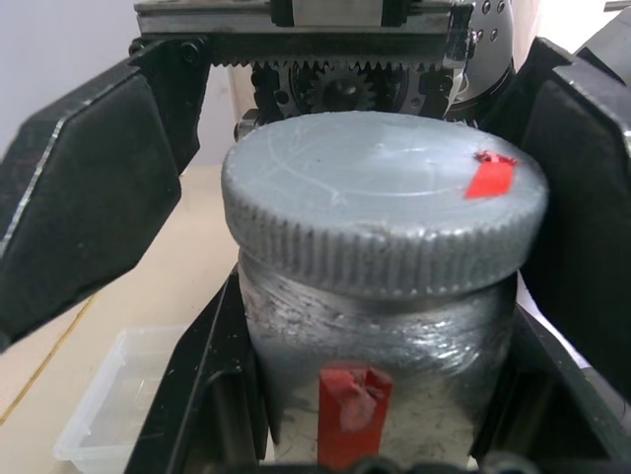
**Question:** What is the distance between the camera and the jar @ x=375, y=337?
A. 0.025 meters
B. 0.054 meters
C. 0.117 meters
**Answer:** B. 0.054 meters

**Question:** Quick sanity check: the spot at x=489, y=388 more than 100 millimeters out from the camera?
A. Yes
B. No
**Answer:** B. No

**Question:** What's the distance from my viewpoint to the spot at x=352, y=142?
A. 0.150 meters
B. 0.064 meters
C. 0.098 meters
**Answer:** B. 0.064 meters

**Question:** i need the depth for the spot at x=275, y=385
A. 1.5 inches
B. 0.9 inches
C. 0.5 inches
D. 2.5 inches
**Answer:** D. 2.5 inches

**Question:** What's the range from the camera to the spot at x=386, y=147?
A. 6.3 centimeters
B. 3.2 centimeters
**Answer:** A. 6.3 centimeters

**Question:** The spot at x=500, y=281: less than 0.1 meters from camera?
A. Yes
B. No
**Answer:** A. Yes

